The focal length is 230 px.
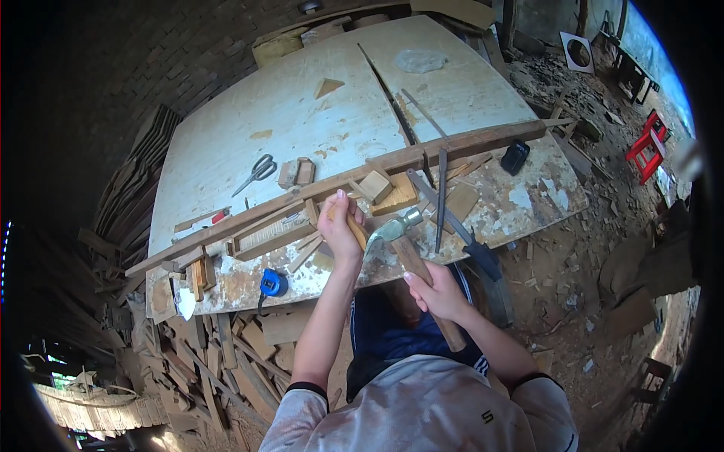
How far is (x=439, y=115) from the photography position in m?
0.58

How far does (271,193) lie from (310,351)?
45.4cm

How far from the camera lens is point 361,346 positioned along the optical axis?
675 mm

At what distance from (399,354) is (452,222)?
1.218ft

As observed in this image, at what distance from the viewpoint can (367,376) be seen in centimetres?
51.2

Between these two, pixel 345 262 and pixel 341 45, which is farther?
pixel 341 45

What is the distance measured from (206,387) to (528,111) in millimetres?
2373

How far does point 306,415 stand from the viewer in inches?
10.58

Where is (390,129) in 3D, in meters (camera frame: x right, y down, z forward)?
(0.094, -0.272, 0.605)

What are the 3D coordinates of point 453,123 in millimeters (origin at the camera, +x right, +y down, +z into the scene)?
(267, -286, 558)

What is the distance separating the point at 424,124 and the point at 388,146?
12.4 centimetres

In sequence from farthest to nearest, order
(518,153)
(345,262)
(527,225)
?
(518,153) > (527,225) > (345,262)

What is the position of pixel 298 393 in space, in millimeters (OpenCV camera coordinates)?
(-101, 285, 313)

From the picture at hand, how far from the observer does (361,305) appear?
843 millimetres

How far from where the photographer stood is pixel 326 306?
1.261ft

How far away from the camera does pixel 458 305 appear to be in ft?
1.13

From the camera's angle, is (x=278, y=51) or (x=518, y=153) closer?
(x=518, y=153)

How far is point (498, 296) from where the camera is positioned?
0.47m

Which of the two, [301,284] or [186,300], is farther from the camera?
[186,300]

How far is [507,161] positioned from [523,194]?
0.09 metres

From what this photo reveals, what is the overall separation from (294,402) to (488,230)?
0.51 m

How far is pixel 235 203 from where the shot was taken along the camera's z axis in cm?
67.2

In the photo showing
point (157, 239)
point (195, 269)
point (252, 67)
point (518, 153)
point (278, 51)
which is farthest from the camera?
point (252, 67)
